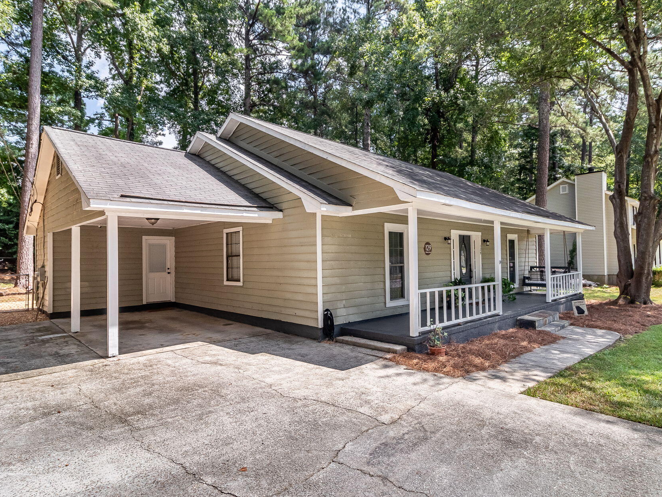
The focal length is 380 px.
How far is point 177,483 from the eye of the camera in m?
2.77

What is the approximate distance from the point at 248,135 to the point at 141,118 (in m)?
13.1

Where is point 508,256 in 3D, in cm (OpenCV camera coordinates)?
(620, 28, 1322)

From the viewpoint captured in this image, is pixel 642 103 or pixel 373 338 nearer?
pixel 373 338

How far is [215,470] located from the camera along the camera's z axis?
2947mm

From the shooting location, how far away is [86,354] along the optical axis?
21.2 ft

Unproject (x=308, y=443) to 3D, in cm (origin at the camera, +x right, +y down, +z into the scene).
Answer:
(-20, 174, 336)

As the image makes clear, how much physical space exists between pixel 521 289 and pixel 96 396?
525 inches

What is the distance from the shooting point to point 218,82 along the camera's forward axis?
23237 millimetres

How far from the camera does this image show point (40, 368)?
224 inches

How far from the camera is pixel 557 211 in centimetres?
2090

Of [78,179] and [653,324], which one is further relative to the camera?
[653,324]

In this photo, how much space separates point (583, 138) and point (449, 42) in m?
18.5

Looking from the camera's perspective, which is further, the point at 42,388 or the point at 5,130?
the point at 5,130

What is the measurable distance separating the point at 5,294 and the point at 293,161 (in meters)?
12.2

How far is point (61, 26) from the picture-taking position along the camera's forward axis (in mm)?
19829

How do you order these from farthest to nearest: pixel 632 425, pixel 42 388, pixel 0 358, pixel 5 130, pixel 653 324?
1. pixel 5 130
2. pixel 653 324
3. pixel 0 358
4. pixel 42 388
5. pixel 632 425

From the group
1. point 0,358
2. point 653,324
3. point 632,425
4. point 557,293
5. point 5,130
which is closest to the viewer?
point 632,425

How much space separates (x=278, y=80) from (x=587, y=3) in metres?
17.0

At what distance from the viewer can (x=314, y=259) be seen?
7259 millimetres

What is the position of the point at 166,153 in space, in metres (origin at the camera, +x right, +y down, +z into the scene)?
(-4.38, -2.51, 10.23)

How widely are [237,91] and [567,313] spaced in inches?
861

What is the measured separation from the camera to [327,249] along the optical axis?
7369mm
